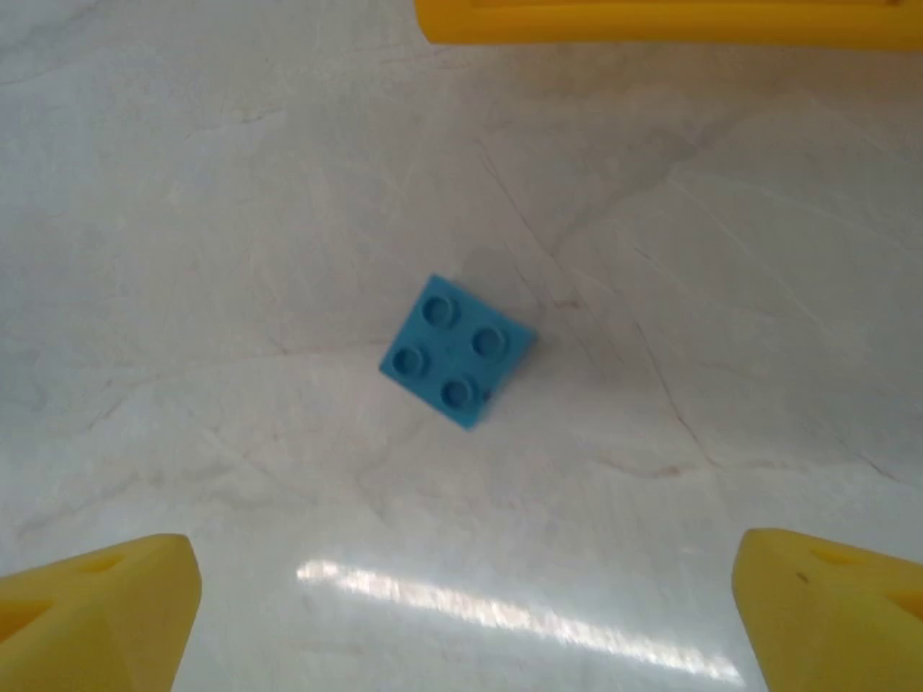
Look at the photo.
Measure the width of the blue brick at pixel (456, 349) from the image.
roughly 3.2 cm
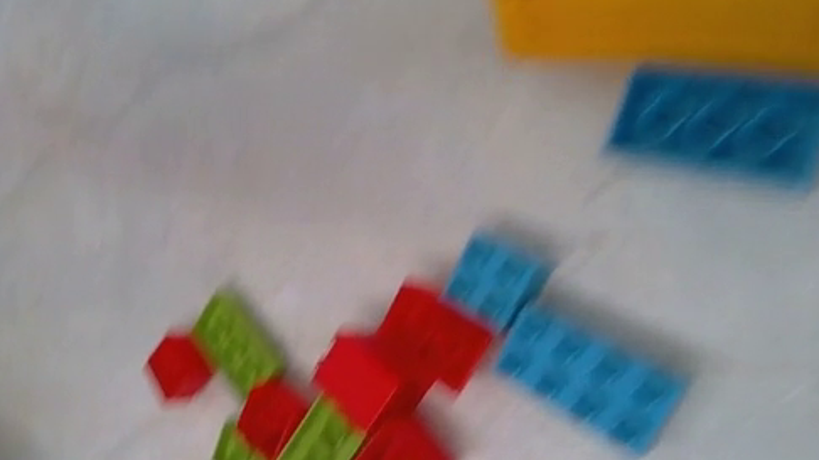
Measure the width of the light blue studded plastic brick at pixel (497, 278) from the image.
roughly 3.3 cm
